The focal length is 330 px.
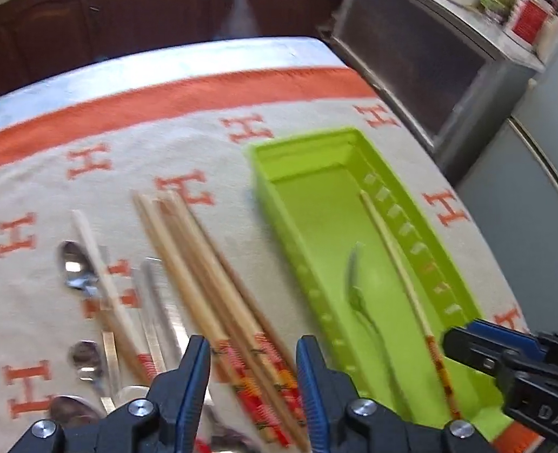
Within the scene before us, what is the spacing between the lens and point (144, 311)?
9.14 inches

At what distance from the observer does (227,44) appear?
0.466 m

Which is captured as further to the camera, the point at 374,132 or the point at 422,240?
the point at 374,132

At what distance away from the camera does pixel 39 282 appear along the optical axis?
0.226 metres

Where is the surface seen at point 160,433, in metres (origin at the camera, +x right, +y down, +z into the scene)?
(-0.028, 0.050, 0.065)

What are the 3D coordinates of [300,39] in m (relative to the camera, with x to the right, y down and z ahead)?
(0.043, -0.324, 0.512)

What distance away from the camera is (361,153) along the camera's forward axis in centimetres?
31.4

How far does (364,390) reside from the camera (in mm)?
196

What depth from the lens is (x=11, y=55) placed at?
626mm

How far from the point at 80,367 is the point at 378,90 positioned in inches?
35.96

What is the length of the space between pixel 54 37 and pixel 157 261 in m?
0.876

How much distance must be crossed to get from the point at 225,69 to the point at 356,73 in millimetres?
194

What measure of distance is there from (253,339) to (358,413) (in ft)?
0.544

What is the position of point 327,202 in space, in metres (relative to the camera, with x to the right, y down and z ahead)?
(0.045, -0.022, 0.310)

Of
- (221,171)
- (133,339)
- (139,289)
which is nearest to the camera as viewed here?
(133,339)

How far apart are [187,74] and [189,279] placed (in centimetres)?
29.8

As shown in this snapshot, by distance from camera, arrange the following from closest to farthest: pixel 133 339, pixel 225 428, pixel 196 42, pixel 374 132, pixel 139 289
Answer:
1. pixel 225 428
2. pixel 133 339
3. pixel 139 289
4. pixel 374 132
5. pixel 196 42

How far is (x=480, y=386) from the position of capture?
8.76 inches

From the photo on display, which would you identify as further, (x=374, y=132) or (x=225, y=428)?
(x=374, y=132)

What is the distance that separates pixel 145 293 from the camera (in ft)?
0.785

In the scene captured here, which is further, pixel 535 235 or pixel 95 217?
pixel 535 235

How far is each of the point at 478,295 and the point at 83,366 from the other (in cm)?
35.4

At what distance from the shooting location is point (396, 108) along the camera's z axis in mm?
810
